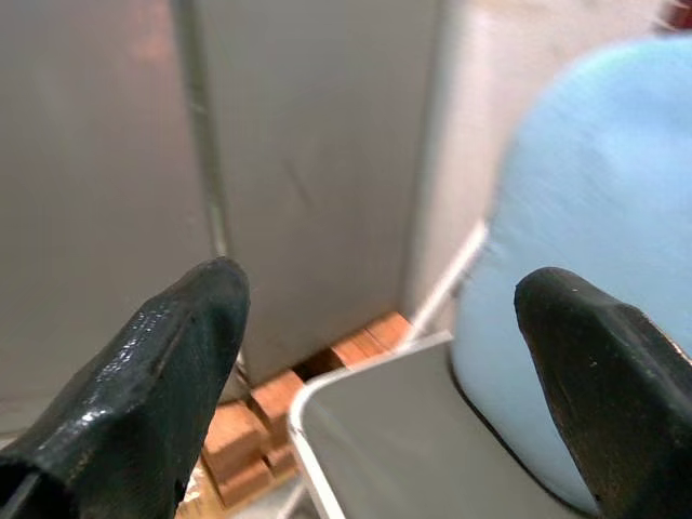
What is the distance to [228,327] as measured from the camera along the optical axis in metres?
0.09

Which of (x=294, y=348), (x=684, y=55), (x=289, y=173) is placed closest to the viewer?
(x=684, y=55)

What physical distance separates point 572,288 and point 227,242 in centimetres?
60.1

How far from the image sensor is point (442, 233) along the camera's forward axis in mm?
895

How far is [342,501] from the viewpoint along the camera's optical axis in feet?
1.53

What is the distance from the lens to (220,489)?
82.9 centimetres

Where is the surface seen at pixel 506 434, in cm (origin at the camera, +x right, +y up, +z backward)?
(18.3, -20.2, -49.4)

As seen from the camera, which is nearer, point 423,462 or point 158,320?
point 158,320

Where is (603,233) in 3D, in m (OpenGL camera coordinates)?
(0.248, 0.023, -0.415)

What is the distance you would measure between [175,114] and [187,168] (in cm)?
7.0

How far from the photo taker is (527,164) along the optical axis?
1.617ft

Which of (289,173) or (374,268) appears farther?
(374,268)

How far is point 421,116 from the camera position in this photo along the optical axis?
806mm

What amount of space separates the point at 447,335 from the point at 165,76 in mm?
533

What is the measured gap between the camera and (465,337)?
55.0 centimetres

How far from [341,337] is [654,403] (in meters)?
0.90

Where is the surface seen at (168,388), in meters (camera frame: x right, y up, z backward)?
(-0.026, -0.019, -0.064)

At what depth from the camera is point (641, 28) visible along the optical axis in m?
0.49

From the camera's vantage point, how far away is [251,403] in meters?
0.84

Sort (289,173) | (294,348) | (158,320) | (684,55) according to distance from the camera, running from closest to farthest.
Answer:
(158,320) → (684,55) → (289,173) → (294,348)

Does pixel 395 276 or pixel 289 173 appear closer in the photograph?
pixel 289 173

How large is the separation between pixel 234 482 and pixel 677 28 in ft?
3.14

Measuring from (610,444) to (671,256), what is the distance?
382 mm
